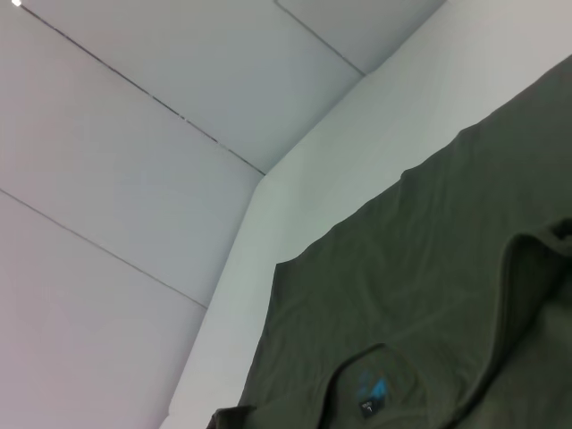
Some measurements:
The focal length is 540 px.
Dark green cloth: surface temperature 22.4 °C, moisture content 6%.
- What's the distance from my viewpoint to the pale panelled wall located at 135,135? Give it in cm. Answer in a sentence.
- Seen from the camera, the pale panelled wall located at 135,135 lies at a depth of 114.9 cm.
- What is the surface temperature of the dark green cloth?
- The surface temperature of the dark green cloth is 22.4 °C.
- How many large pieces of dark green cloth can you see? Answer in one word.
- One
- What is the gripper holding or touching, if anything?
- It seems to be close to the dark fabric, but the view doesn't show clearly whether it is touching or holding it.
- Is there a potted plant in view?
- No, there is no potted plant in view.
